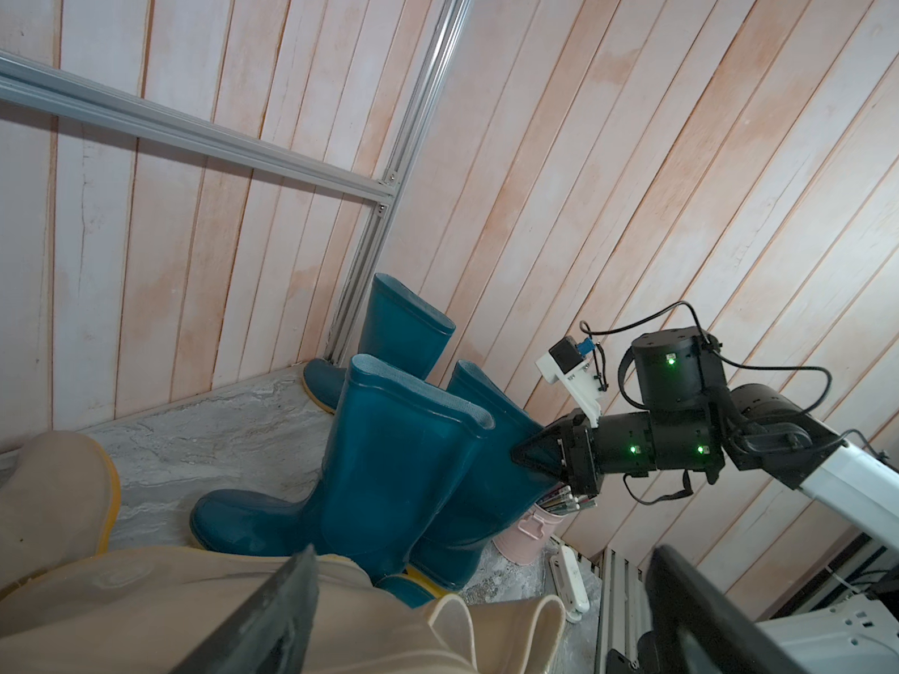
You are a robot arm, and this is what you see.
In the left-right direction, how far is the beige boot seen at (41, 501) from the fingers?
left by 36.6 cm
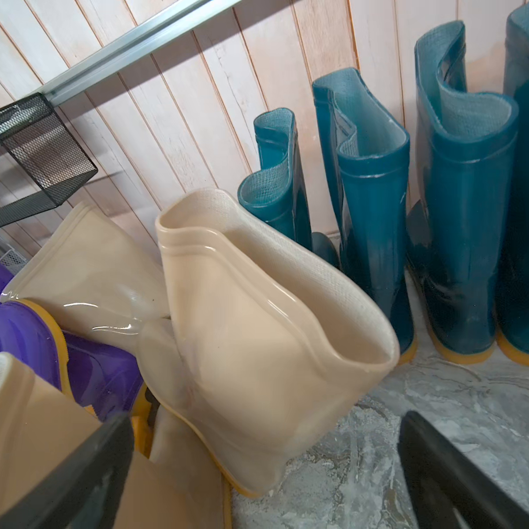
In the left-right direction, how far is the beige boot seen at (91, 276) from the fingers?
left by 25.0 cm
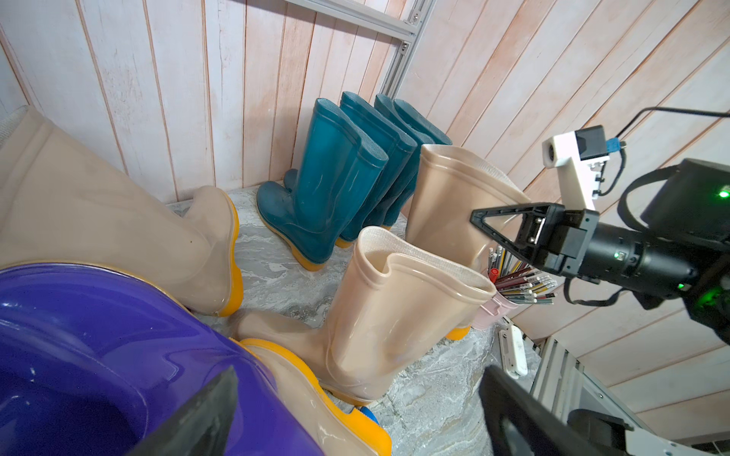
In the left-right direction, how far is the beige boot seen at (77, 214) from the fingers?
left by 24.7 cm
